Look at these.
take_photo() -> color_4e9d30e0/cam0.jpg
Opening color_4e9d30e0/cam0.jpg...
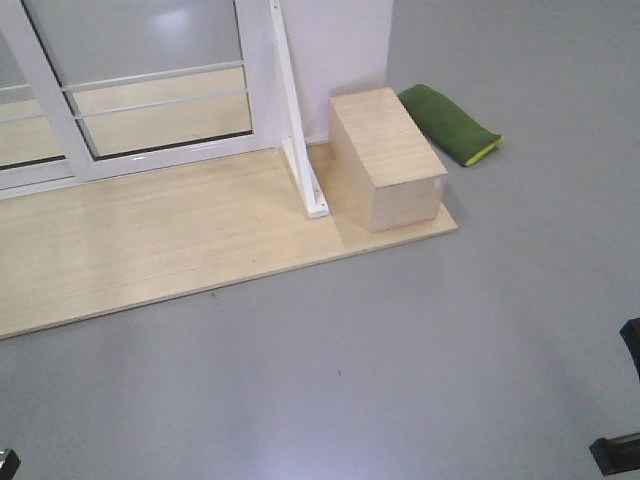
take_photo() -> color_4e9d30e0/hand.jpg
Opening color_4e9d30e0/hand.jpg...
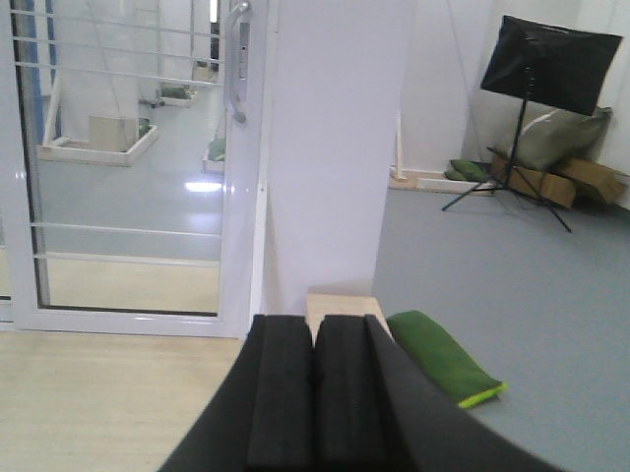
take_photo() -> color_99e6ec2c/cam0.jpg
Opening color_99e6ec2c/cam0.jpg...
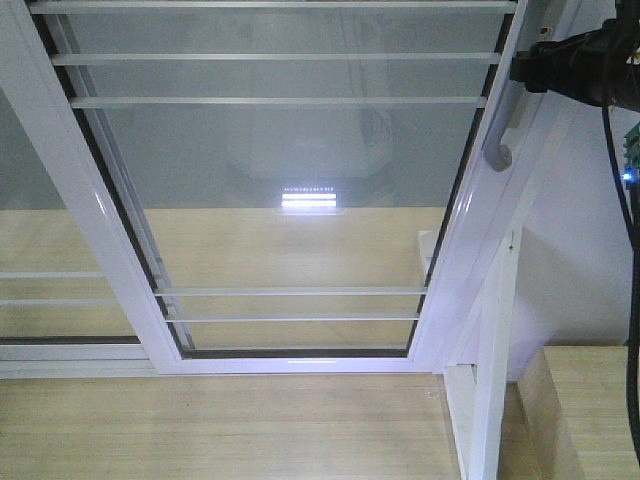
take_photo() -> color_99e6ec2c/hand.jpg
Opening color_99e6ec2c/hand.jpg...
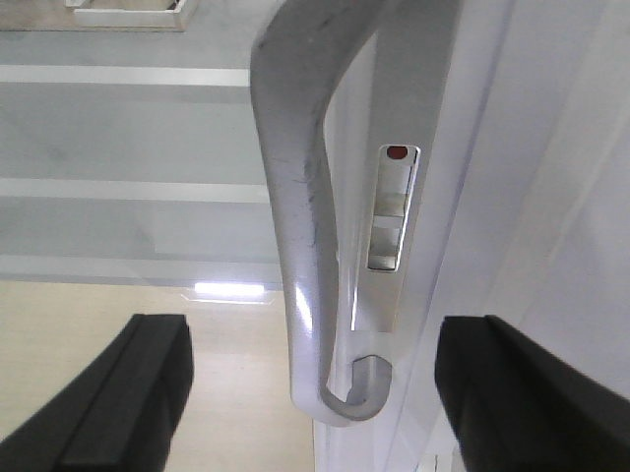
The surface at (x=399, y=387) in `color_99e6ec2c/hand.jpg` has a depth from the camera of 0.34 m.
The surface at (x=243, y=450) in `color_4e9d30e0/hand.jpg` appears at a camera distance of 0.07 m.
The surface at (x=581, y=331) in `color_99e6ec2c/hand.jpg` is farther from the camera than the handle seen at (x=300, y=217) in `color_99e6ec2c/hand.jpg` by 0.12 m.
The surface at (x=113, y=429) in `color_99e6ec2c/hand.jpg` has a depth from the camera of 0.07 m.
